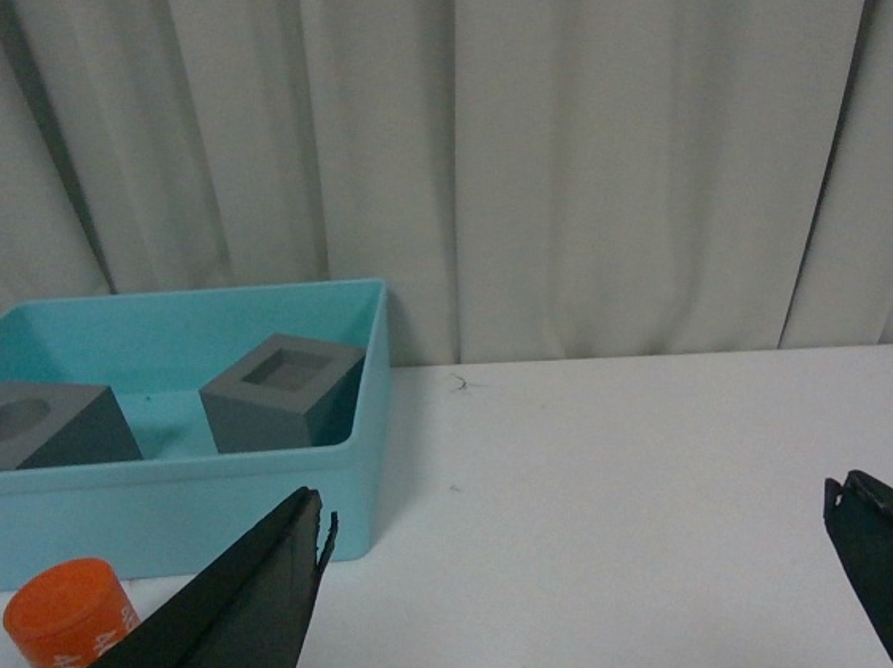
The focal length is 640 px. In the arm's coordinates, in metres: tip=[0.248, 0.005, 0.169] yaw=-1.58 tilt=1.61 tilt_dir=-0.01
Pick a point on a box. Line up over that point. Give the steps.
Box: pixel (362, 438)
Spot straight below the gripper: below the picture
Gap right in the picture ≈ -0.098 m
Gap up in the picture ≈ 0.240 m
Picture right, in the arm's axes = (cos(yaw), sin(yaw)) = (cos(-1.58), sin(-1.58)) = (-0.009, -1.000)
Picture up, in the arm's axes = (-sin(yaw), cos(yaw)) = (1.000, -0.009)
Move = gap right × picture right + gap up × picture up = -0.098 × (-0.009, -1.000) + 0.240 × (1.000, -0.009) = (0.241, 0.096) m
Goal = tip + move = (0.248, 0.005) + (0.241, 0.096) = (0.489, 0.101) m
Length of the move = √(0.241² + 0.096²) = 0.259 m
Lined up already (within 0.02 m)? 0.259 ≥ 0.02, so no
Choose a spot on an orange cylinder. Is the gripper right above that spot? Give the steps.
Orange cylinder: pixel (61, 617)
Spot straight below the gripper: below the picture
Gap right in the picture ≈ -0.216 m
Gap up in the picture ≈ 0.120 m
Picture right, in the arm's axes = (cos(yaw), sin(yaw)) = (cos(-1.58), sin(-1.58)) = (-0.009, -1.000)
Picture up, in the arm's axes = (-sin(yaw), cos(yaw)) = (1.000, -0.009)
Move = gap right × picture right + gap up × picture up = -0.216 × (-0.009, -1.000) + 0.120 × (1.000, -0.009) = (0.122, 0.215) m
Goal = tip + move = (0.248, 0.005) + (0.122, 0.215) = (0.370, 0.220) m
Length of the move = √(0.122² + 0.215²) = 0.247 m
Lined up (within 0.02 m)? 0.247 ≥ 0.02, so no
